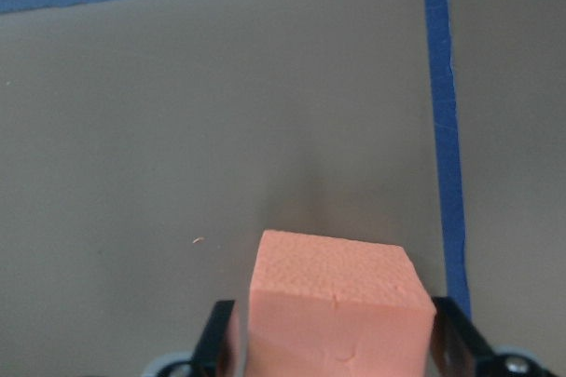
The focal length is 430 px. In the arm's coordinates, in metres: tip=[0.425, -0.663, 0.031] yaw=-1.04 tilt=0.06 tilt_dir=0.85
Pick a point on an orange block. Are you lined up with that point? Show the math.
Orange block: pixel (342, 309)
Spot straight below the gripper: (332, 318)
Offset right in the picture: about 0.002 m
Offset up in the picture: about 0.015 m
Picture right, in the arm's axes = (cos(yaw), sin(yaw)) = (cos(-1.04), sin(-1.04)) = (0.506, -0.862)
Picture up, in the arm's axes = (-sin(yaw), cos(yaw)) = (0.862, 0.506)
Move = offset right * picture right + offset up * picture up = 0.002 * (0.506, -0.862) + 0.015 * (0.862, 0.506) = (0.014, 0.006) m
New position = tip + move = (0.425, -0.663) + (0.014, 0.006) = (0.439, -0.657) m
Length of the move = sqrt(0.014^2 + 0.006^2) = 0.015 m
Lined up (within 0.02 m)? 0.015 < 0.02, so yes
